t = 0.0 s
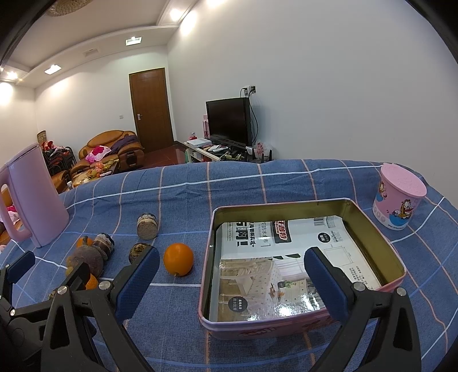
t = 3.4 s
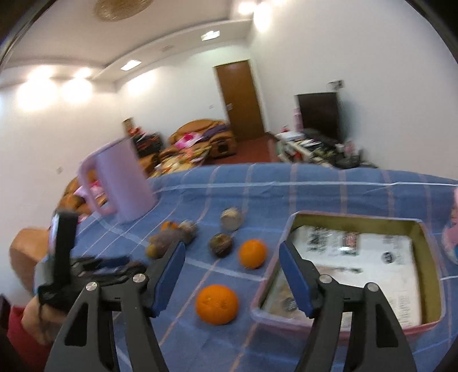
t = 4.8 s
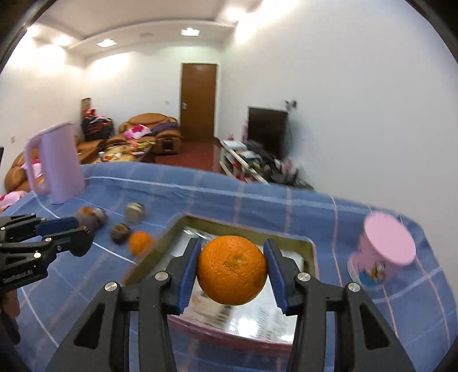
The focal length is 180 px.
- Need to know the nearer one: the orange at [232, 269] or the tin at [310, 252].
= orange
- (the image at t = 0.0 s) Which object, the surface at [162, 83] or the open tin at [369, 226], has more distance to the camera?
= surface at [162, 83]
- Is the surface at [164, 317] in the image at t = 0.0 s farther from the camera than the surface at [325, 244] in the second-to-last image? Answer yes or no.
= No
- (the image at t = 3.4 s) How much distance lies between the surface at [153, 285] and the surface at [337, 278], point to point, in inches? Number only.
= 7.8
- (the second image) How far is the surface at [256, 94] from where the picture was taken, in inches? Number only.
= 148.4
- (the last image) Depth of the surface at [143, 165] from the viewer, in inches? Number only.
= 15.3
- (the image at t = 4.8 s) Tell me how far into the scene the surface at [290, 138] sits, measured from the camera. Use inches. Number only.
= 59.0
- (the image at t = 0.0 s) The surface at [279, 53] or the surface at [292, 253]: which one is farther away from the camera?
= surface at [279, 53]
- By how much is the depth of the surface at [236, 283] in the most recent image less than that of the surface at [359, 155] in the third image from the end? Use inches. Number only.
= 28.7
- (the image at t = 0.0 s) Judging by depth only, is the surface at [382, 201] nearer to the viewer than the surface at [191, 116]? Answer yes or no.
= Yes
